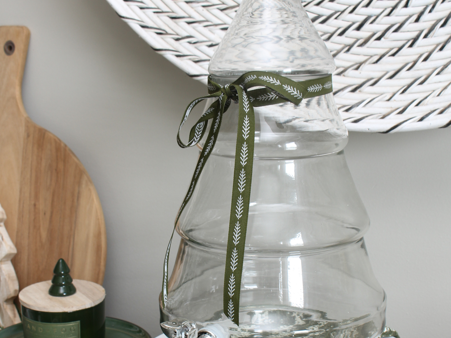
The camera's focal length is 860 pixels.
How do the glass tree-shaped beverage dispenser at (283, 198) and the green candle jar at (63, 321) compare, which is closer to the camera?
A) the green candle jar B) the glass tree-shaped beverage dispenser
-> B) the glass tree-shaped beverage dispenser
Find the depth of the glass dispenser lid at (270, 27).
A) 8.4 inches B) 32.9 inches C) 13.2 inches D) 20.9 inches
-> B) 32.9 inches
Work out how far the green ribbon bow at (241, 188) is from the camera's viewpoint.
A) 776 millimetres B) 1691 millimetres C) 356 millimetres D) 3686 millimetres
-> A) 776 millimetres
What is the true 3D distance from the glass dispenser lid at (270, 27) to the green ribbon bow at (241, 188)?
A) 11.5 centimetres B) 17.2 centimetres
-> B) 17.2 centimetres
